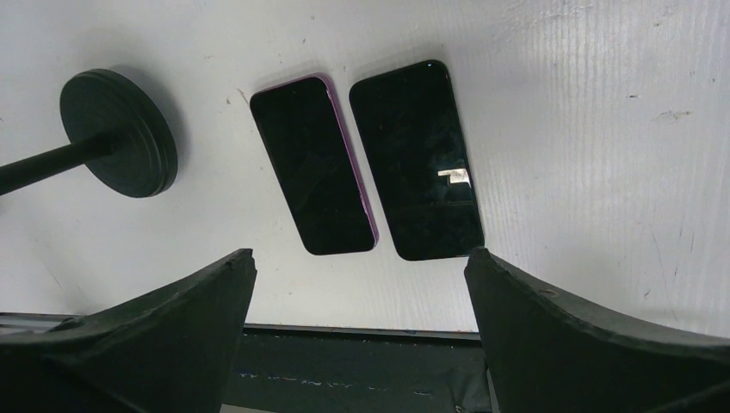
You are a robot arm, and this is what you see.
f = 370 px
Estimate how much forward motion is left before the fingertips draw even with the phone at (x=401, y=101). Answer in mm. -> Roughly 140 mm.
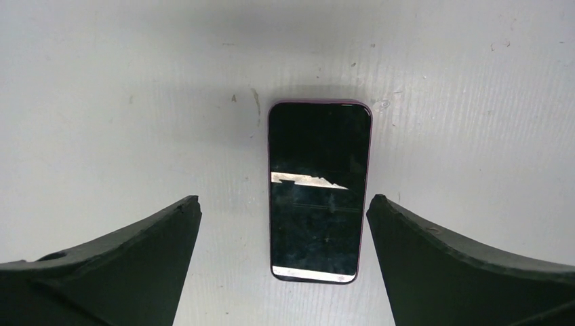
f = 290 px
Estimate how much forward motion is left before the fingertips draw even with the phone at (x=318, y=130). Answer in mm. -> Roughly 67 mm.
